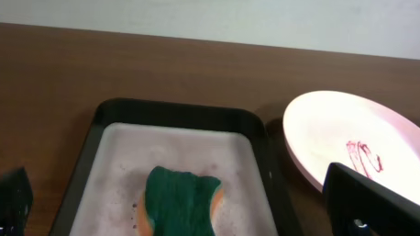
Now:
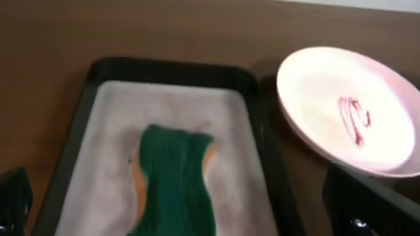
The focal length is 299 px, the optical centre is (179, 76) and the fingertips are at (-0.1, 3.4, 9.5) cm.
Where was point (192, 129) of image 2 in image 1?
[198, 172]
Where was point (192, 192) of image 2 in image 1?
out of view
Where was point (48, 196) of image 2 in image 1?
out of view
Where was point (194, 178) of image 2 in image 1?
[201, 223]
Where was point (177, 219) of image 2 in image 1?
out of view
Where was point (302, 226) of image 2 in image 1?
out of view
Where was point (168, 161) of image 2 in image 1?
[174, 204]
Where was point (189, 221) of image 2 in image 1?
out of view
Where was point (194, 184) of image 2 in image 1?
[202, 229]
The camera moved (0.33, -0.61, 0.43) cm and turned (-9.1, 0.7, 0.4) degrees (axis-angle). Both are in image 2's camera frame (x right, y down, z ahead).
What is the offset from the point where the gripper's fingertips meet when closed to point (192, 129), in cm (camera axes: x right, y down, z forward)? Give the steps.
Same point in image 1: (198, 172)
Lens distortion: small
With the camera's turn undone = (198, 172) rotated by (9.1, -0.7, -0.4) degrees = (194, 122)
Parallax in y = 122 - 129 = -7 px, too small to triangulate
Depth by eye: about 31.6 cm
Right of the camera = (x - centre x) * depth / focal length = (192 - 179) * 31.6 / 299 = 1.4 cm
Down from the camera = (y - centre y) * depth / focal length = (129 - 76) * 31.6 / 299 = 5.6 cm
From the fingertips = (right, down, depth) - fingertips = (1.4, 5.6, 31.6) - (-0.1, 3.4, 9.5) = (1.5, 2.2, 22.1) cm
Between the fingers? no
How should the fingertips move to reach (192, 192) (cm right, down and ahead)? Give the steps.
Same point in image 1: out of view, so can't triangulate
Depth by eye: about 23.4 cm
Right of the camera = (x - centre x) * depth / focal length = (192 - 179) * 23.4 / 299 = 1.0 cm
Down from the camera = (y - centre y) * depth / focal length = (192 - 76) * 23.4 / 299 = 9.1 cm
From the fingertips = (right, down, depth) - fingertips = (1.0, 9.1, 23.4) - (-0.1, 3.4, 9.5) = (1.1, 5.7, 13.9) cm
Between the fingers? no
